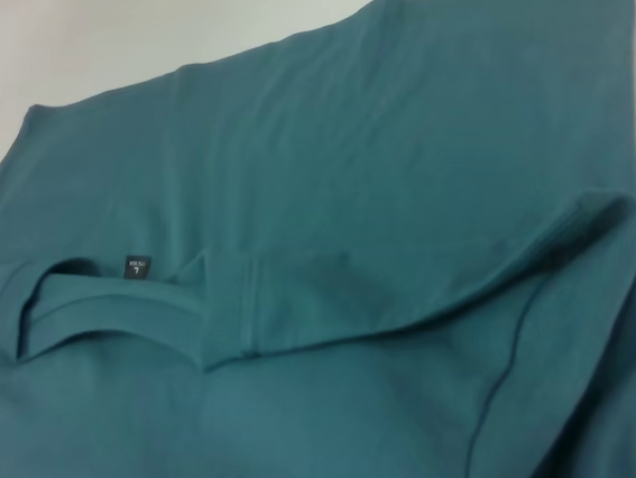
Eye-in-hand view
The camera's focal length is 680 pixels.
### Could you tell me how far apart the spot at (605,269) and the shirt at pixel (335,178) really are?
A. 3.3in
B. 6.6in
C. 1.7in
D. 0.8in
B

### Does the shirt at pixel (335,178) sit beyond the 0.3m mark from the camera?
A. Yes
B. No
A

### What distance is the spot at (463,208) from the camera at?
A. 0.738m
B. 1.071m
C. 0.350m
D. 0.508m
C

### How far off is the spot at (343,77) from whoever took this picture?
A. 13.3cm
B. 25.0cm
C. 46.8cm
C

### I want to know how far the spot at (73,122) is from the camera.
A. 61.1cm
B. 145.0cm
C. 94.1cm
A

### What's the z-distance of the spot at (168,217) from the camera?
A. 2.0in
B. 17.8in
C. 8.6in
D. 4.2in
B

